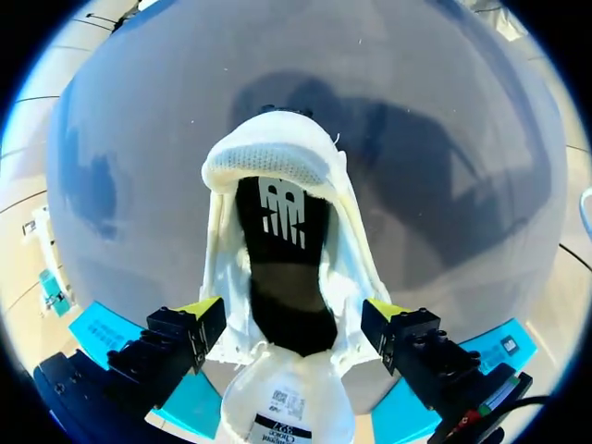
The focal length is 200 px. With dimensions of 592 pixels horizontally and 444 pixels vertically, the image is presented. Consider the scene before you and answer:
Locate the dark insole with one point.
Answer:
[282,277]

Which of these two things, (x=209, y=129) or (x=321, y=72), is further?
(x=209, y=129)

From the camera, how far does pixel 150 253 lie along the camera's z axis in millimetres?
210

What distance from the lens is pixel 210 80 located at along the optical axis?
0.463ft

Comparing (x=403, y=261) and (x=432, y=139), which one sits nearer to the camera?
(x=432, y=139)

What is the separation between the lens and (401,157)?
15.1 cm

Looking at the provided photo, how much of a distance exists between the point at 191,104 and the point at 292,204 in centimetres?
15.2

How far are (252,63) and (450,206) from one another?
247mm

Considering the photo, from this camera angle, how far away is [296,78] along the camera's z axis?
0.452 ft

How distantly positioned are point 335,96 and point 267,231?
129mm

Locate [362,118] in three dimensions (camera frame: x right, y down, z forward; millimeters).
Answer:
(59, -94, 145)

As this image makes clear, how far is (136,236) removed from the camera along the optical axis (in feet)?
0.67

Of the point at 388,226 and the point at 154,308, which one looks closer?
the point at 388,226

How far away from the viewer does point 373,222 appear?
0.565 feet

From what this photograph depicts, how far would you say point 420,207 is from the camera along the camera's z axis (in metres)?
0.16

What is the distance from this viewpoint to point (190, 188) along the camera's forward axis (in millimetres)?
178

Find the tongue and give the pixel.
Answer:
(286,406)

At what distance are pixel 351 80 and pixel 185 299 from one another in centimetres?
31.8

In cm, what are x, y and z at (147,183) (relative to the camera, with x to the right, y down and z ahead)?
(-17.4, -5.1, 18.0)
